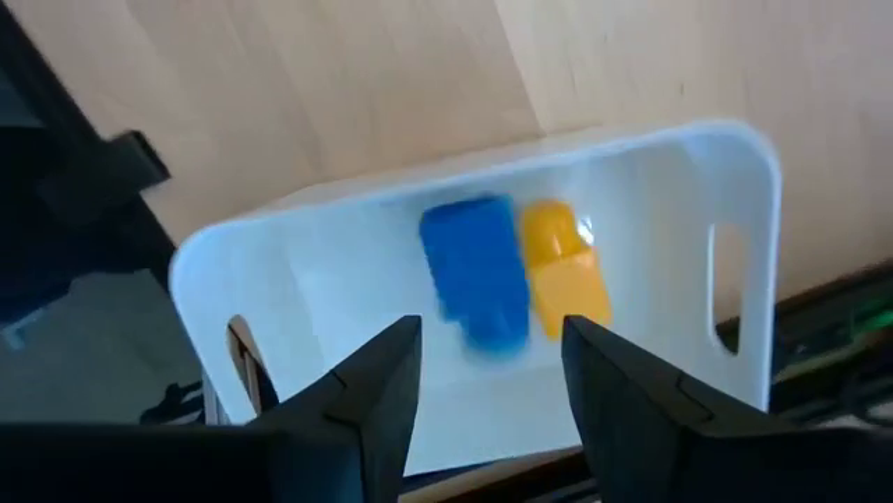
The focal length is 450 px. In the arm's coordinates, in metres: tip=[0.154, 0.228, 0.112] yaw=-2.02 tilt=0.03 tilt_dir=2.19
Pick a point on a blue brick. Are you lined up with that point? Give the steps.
Blue brick: pixel (475, 273)
Going straight down, the gripper lands at: (480, 231)
Offset right in the picture ≈ -0.001 m
Offset up in the picture ≈ -0.017 m
Picture right, in the arm's axes = (cos(yaw), sin(yaw)) = (cos(-2.02), sin(-2.02)) = (-0.434, -0.901)
Picture up, in the arm's axes = (-sin(yaw), cos(yaw)) = (0.901, -0.434)
Move = offset right × picture right + offset up × picture up = -0.001 × (-0.434, -0.901) + (-0.017) × (0.901, -0.434) = (-0.015, 0.008) m
Goal = tip + move = (0.154, 0.228) + (-0.015, 0.008) = (0.139, 0.236) m
Length of the move = √((-0.015)² + 0.008²) = 0.017 m
Lined up (within 0.02 m)? 0.017 < 0.02, so yes
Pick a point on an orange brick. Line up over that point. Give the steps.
Orange brick: pixel (567, 266)
Going straight down, the gripper lands at: (480, 231)
Offset right in the picture ≈ 0.041 m
Offset up in the picture ≈ -0.023 m
Picture right, in the arm's axes = (cos(yaw), sin(yaw)) = (cos(-2.02), sin(-2.02)) = (-0.434, -0.901)
Picture up, in the arm's axes = (-sin(yaw), cos(yaw)) = (0.901, -0.434)
Move = offset right × picture right + offset up × picture up = 0.041 × (-0.434, -0.901) + (-0.023) × (0.901, -0.434) = (-0.039, -0.027) m
Goal = tip + move = (0.154, 0.228) + (-0.039, -0.027) = (0.115, 0.201) m
Length of the move = √((-0.039)² + (-0.027)²) = 0.047 m
Lined up already (within 0.02 m)? 0.047 ≥ 0.02, so no
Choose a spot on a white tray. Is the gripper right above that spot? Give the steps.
White tray: pixel (726, 166)
Going straight down, the gripper lands at: (480, 231)
Offset right in the picture ≈ 0.084 m
Offset up in the picture ≈ 0.028 m
Picture right, in the arm's axes = (cos(yaw), sin(yaw)) = (cos(-2.02), sin(-2.02)) = (-0.434, -0.901)
Picture up, in the arm's axes = (-sin(yaw), cos(yaw)) = (0.901, -0.434)
Move = offset right × picture right + offset up × picture up = 0.084 × (-0.434, -0.901) + 0.028 × (0.901, -0.434) = (-0.011, -0.088) m
Goal = tip + move = (0.154, 0.228) + (-0.011, -0.088) = (0.143, 0.140) m
Length of the move = √((-0.011)² + (-0.088)²) = 0.089 m
Lined up (within 0.02 m)? 0.089 ≥ 0.02, so no
